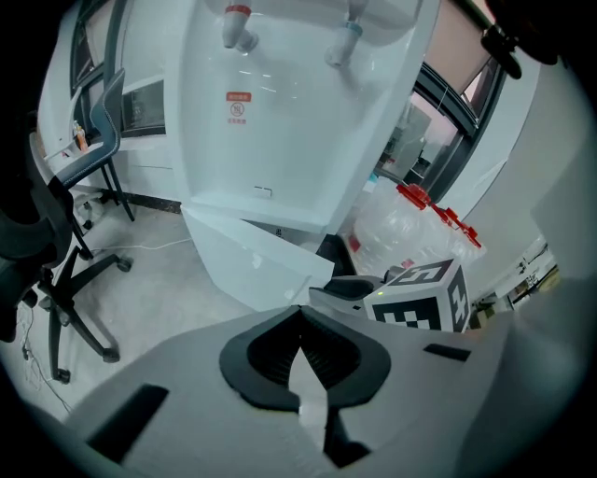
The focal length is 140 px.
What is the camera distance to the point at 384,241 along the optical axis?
44.6 cm

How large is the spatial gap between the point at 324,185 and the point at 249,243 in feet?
0.506

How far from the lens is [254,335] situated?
0.205 feet

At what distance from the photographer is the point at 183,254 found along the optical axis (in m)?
0.541

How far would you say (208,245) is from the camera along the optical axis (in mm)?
271

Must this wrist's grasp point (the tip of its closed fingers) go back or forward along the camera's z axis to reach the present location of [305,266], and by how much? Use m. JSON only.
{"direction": "forward", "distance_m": 0.111}

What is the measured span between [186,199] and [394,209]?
0.552 metres

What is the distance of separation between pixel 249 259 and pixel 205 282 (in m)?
0.410

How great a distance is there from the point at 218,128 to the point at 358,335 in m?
0.265

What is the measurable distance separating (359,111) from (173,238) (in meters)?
0.840

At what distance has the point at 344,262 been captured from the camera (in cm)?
54.1

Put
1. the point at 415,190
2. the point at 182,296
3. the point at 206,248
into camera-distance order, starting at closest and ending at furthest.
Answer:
1. the point at 206,248
2. the point at 415,190
3. the point at 182,296

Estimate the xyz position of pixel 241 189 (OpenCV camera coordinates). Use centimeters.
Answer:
(-9.6, -8.2, 22.7)

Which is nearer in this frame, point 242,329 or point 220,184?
point 242,329

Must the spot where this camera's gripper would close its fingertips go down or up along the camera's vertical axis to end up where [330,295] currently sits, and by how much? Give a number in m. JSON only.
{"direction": "down", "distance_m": 0.026}

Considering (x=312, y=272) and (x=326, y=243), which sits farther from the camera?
(x=326, y=243)

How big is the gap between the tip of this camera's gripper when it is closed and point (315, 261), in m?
0.120

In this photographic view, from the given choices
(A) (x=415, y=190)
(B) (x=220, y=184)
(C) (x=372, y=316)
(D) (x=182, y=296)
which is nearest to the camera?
(C) (x=372, y=316)

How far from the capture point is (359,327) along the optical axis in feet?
0.233

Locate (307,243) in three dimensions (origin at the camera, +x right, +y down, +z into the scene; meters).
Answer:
(0.027, 0.017, 0.356)

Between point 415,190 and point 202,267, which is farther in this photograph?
point 202,267

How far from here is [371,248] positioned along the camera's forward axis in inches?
18.93

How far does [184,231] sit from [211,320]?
471 mm

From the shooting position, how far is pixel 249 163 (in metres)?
0.197

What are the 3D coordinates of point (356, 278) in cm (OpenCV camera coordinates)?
(9.9, 6.9, 21.6)

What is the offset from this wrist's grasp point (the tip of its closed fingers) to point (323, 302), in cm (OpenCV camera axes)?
(2.7, 3.4, 6.4)

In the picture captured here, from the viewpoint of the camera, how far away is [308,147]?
180 mm
